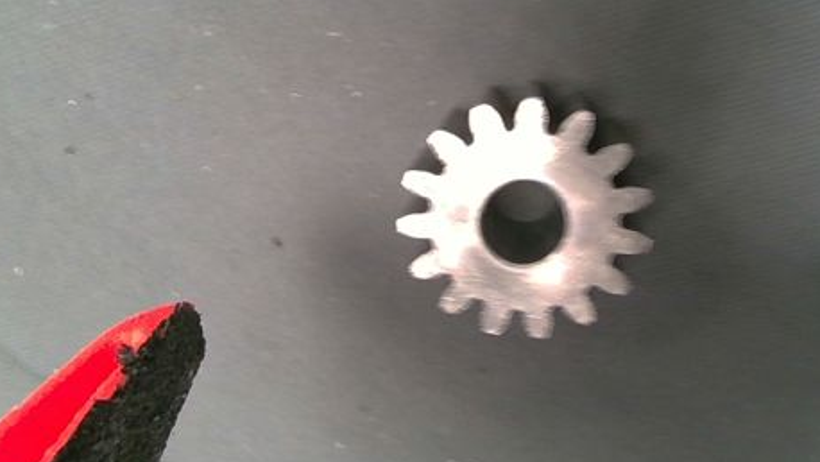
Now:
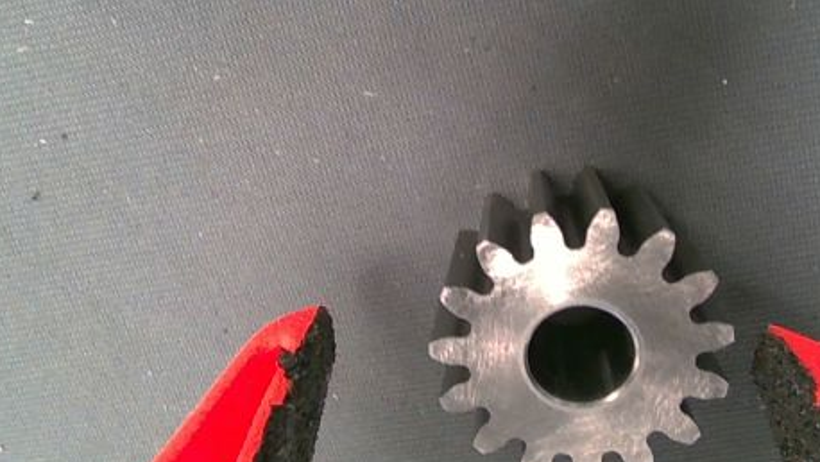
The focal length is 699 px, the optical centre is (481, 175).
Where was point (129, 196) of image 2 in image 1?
[145, 141]
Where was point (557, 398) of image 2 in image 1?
[508, 261]
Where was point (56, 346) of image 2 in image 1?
[96, 278]
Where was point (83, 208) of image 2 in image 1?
[108, 155]
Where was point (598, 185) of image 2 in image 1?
[528, 88]
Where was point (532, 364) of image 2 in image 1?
[486, 234]
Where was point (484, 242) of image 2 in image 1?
[428, 134]
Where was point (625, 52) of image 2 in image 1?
out of view
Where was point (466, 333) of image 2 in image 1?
[428, 210]
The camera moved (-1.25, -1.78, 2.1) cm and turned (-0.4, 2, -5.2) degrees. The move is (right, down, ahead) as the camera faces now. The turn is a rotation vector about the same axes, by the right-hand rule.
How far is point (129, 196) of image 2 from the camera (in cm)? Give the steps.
In image 1: (145, 141)
Lens distortion: small
Without the rotation = (145, 141) rotated by (0.4, -2, 5.2) degrees = (119, 103)
Parallax in y = 103 − 196 = -93 px
Pixels from centre = 103 − 175 = -72 px
Depth = (focal length × move down − pixels from centre × move ahead) / parallax = (699 × (-1.78) − (-72) × 2.1) / (-93) = (-1244.22 − (-151.2)) / (-93) = -1093.02 / (-93) = 11.8 cm
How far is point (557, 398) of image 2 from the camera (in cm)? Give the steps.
In image 1: (508, 261)
Lens distortion: small
Without the rotation = (508, 261) rotated by (0.4, -2, 5.2) degrees = (476, 257)
Parallax in y = 257 − 398 = -141 px
Pixels from centre = 257 − 175 = 82 px
Depth = (focal length × move down − pixels from centre × move ahead) / parallax = (699 × (-1.78) − 82 × 2.1) / (-141) = (-1244.22 − 172.2) / (-141) = -1416.42 / (-141) = 10.0 cm
